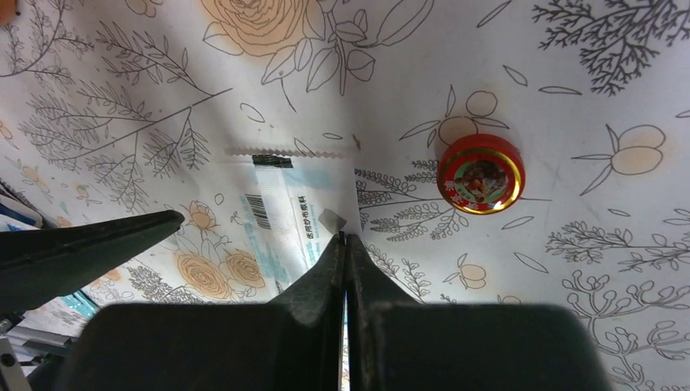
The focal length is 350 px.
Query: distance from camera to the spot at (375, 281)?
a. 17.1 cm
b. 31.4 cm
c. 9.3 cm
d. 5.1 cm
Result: c
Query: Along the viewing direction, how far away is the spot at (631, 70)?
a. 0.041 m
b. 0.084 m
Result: b
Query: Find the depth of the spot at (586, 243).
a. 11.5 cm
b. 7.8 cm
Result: a
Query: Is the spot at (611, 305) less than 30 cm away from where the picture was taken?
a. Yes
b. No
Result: a
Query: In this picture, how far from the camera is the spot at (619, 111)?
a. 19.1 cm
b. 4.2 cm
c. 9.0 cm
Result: c
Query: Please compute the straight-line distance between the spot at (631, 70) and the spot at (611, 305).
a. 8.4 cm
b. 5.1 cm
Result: a
